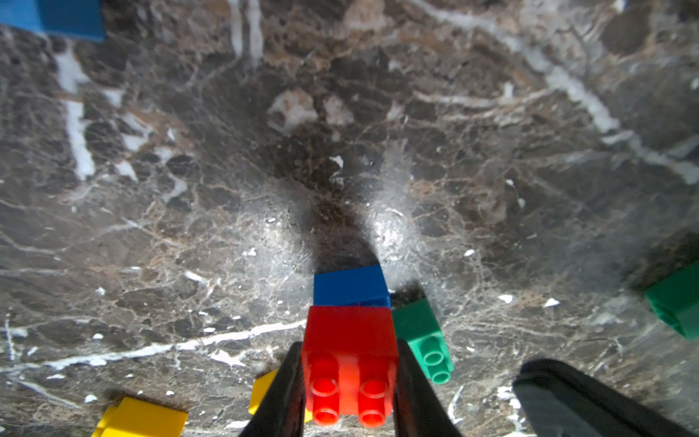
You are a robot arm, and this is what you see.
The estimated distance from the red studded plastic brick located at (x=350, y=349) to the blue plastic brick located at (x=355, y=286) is 30 millimeters.
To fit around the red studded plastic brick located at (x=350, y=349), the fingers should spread 30 millimeters.
